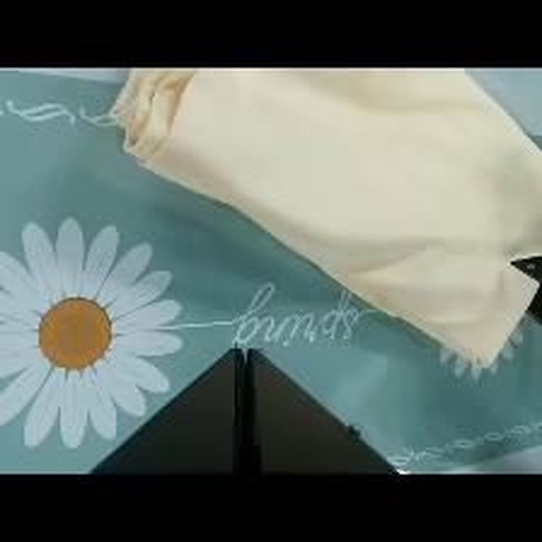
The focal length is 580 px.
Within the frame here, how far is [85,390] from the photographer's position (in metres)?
0.316

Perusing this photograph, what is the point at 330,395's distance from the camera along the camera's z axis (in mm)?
397

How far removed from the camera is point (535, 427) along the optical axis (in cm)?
50.7

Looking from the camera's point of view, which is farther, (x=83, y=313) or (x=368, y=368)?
(x=368, y=368)

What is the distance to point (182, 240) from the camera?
1.106 ft

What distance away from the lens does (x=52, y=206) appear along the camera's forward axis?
0.300 meters

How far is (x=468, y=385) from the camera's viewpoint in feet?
1.517

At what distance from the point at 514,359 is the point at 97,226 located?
362mm

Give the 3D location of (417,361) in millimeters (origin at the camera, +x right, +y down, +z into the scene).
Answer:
(123, 61, 434)

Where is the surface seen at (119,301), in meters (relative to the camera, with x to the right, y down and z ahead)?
(-0.073, 0.011, 0.322)

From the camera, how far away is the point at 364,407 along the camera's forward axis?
1.352 ft

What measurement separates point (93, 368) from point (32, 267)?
2.51 inches

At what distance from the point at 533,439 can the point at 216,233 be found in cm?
35.1

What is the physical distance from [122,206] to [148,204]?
1.5 cm

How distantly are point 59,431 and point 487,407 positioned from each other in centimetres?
33.8

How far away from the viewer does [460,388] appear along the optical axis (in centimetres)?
45.8

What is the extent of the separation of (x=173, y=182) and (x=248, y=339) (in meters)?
0.107

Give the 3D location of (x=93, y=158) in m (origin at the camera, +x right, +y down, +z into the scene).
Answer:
(-0.085, -0.065, 0.309)

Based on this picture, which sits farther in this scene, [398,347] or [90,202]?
[398,347]

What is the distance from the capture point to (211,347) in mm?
351
